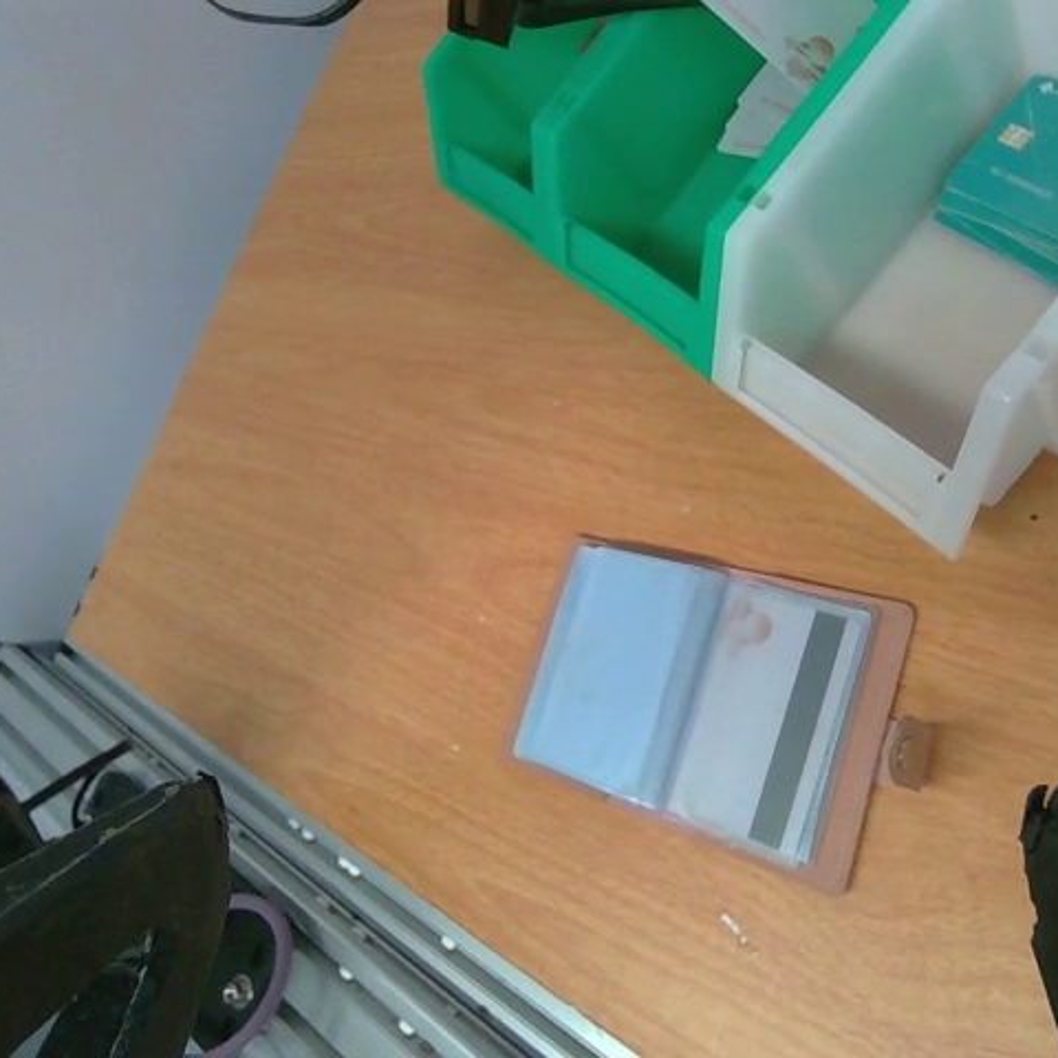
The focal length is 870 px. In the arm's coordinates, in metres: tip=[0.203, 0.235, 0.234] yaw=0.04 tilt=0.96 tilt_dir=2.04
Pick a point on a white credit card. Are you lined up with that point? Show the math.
White credit card: at (803, 34)
Spot straight below the gripper: (990, 862)
Offset right in the image ≈ -0.014 m
Offset up in the image ≈ 0.316 m
Image right, in the arm's axes = (cos(yaw), sin(yaw)) = (cos(0.04), sin(0.04)) = (0.999, 0.040)
Image up, in the arm's axes = (-sin(yaw), cos(yaw)) = (-0.040, 0.999)
Move = offset right × image right + offset up × image up = -0.014 × (0.999, 0.040) + 0.316 × (-0.040, 0.999) = (-0.027, 0.315) m
New position = tip + move = (0.203, 0.235) + (-0.027, 0.315) = (0.176, 0.550) m
Length of the move = √((-0.027)² + 0.315²) = 0.316 m
Lined up (within 0.02 m)? 0.316 ≥ 0.02, so no
